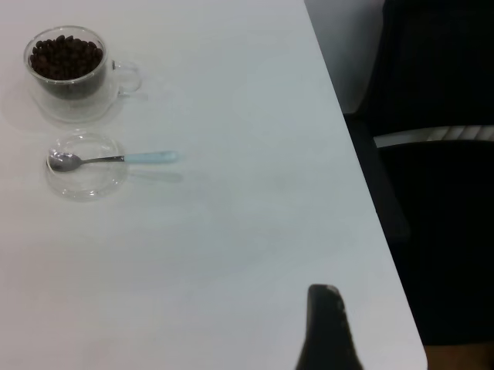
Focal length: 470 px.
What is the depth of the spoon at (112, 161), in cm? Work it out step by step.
Real size ~ 13.6 cm
Opposite edges: (48, 160), (173, 162)
Apparent size = sqrt((173 - 48)**2 + (162 - 160)**2) = 125 px
Distance = focal length * real size / apparent size = 470 * 13.6 / 125 = 51.1 cm
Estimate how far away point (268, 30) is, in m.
0.68
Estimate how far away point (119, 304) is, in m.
0.46
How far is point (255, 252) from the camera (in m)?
0.50
